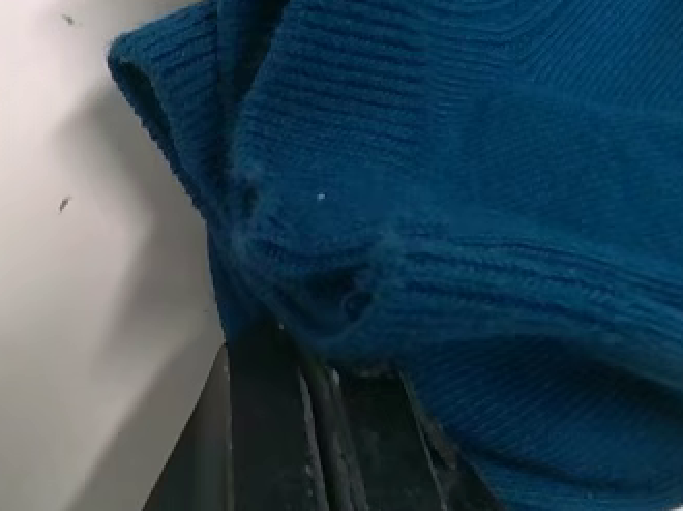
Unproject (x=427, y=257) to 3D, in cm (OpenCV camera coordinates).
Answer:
(0.7, 0.0, 6.8)

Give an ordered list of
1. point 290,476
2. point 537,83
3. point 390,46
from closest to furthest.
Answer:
point 290,476
point 390,46
point 537,83

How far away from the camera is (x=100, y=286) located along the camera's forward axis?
102mm

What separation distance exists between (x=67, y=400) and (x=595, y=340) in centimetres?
6.0

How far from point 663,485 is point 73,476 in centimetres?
7.0

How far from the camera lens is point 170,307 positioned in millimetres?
104

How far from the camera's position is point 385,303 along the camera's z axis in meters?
0.068

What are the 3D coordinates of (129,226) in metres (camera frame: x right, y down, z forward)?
(-0.028, -0.004, 0.106)

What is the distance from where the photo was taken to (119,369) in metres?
0.099

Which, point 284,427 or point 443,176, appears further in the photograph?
point 443,176

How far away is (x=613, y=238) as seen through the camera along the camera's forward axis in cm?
10.5

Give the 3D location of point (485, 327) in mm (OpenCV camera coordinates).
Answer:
(12, 6, 73)

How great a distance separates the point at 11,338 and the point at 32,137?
0.029 metres

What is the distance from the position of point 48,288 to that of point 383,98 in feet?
0.157

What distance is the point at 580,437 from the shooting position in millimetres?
96

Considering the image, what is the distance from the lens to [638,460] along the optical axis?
99 mm

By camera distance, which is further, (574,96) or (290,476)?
(574,96)

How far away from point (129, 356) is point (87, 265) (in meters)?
0.013

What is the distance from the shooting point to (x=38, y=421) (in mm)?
94

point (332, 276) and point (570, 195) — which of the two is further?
point (570, 195)

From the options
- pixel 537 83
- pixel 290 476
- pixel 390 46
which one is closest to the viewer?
pixel 290 476

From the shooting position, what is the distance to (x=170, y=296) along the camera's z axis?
0.104 meters

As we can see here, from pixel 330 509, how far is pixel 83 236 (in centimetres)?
5.8
